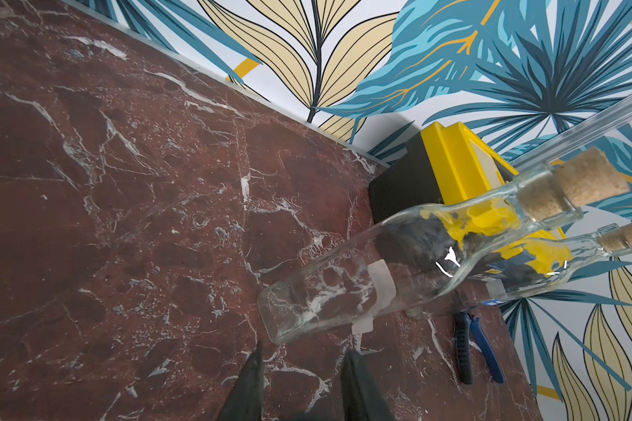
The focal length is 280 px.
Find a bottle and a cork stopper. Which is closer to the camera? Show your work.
Bottle: pixel (410, 258), depth ≈ 17.2 cm
Cork stopper: pixel (585, 180), depth ≈ 12.4 cm
Comparison: 12.4 < 17.2
Closer: cork stopper
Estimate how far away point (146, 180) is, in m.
0.283
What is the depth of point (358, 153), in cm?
57.5
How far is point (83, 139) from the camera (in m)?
0.264
